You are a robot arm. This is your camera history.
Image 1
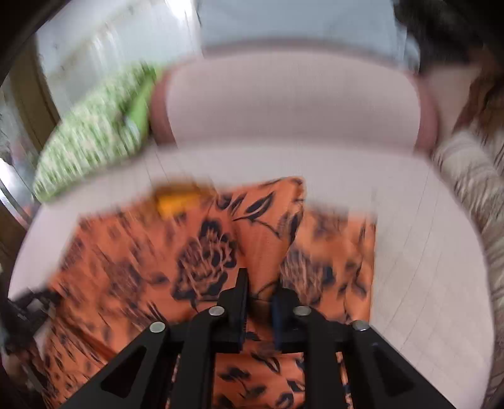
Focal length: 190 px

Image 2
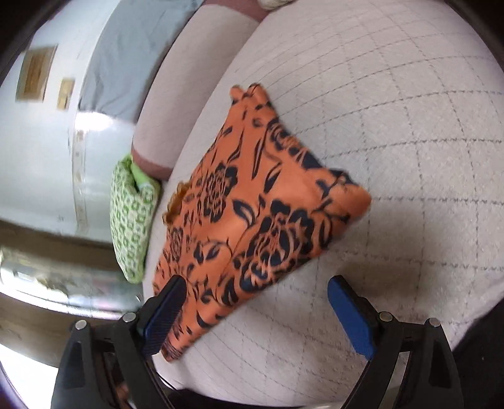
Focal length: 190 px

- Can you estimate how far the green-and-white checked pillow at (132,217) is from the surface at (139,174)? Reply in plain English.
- Roughly 19.2 centimetres.
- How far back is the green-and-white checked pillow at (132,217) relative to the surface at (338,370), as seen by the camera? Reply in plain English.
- The green-and-white checked pillow at (132,217) is 56.6 centimetres farther back.
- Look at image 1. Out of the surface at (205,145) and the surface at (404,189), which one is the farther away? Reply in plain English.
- The surface at (205,145) is farther.
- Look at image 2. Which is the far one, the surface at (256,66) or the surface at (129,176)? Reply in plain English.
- The surface at (129,176), by depth.
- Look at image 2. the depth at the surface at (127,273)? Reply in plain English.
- It's roughly 75.1 centimetres from the lens.
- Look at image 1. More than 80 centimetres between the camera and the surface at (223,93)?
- No
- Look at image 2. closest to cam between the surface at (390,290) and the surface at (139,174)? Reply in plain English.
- The surface at (390,290) is nearer the lens.
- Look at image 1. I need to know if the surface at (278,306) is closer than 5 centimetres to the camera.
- No
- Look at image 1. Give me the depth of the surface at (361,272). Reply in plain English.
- Close to 16.1 centimetres.
